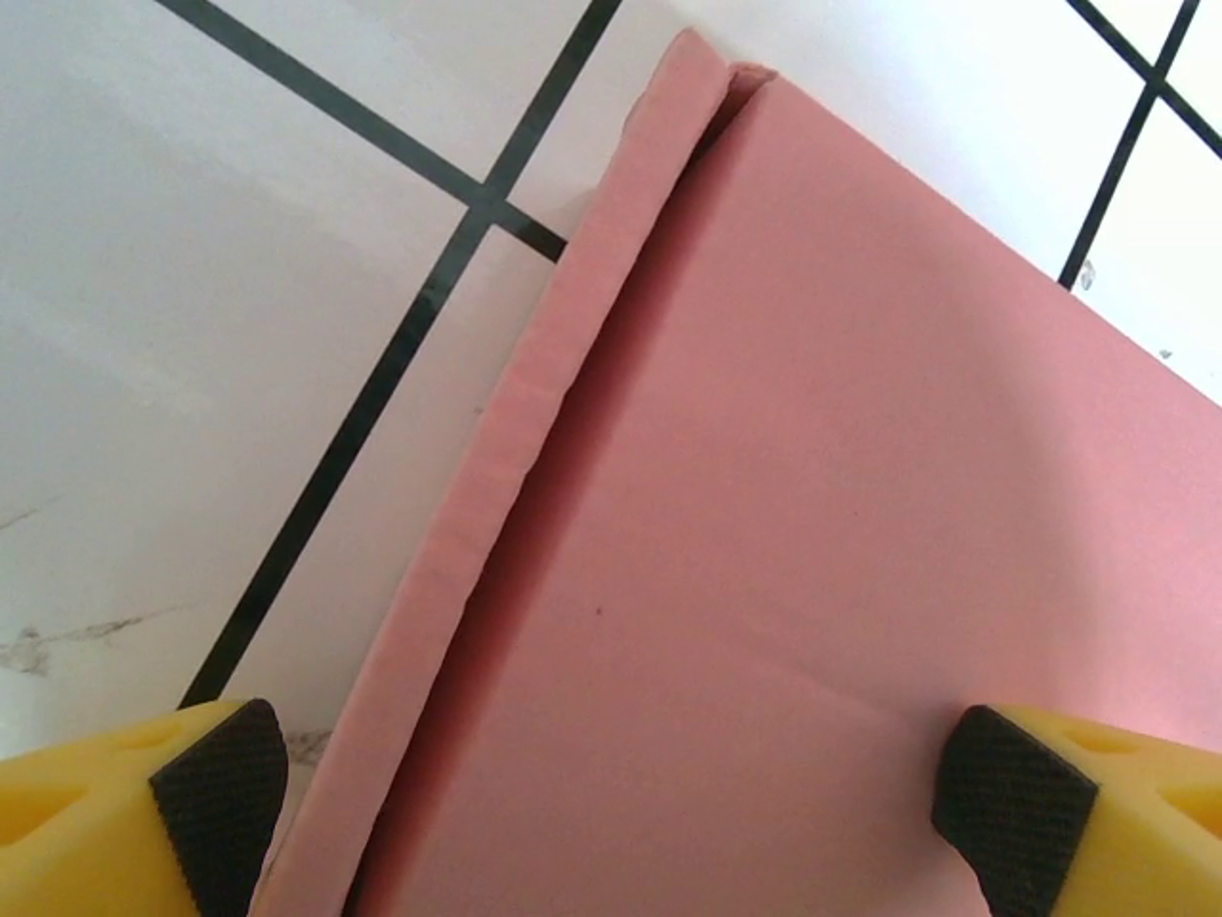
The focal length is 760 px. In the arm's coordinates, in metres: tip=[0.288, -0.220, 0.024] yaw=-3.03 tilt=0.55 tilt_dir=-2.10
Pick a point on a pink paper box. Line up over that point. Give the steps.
Pink paper box: at (816, 482)
Going straight down, the gripper lands at: (618, 737)
Gap right in the picture ~ 0.029 m
Gap up in the picture ~ 0.032 m
Picture right, in the arm's axes = (cos(yaw), sin(yaw)) = (cos(-3.03), sin(-3.03)) = (-0.994, -0.111)
Picture up, in the arm's axes = (-sin(yaw), cos(yaw)) = (0.111, -0.994)
Move = gap right * picture right + gap up * picture up = 0.029 * (-0.994, -0.111) + 0.032 * (0.111, -0.994) = (-0.025, -0.035) m
Target = tip + move = (0.288, -0.220) + (-0.025, -0.035) = (0.263, -0.255) m
Distance to move = sqrt((-0.025)**2 + (-0.035)**2) = 0.043 m
Already lined up (within 0.02 m)? 0.043 >= 0.02, so no
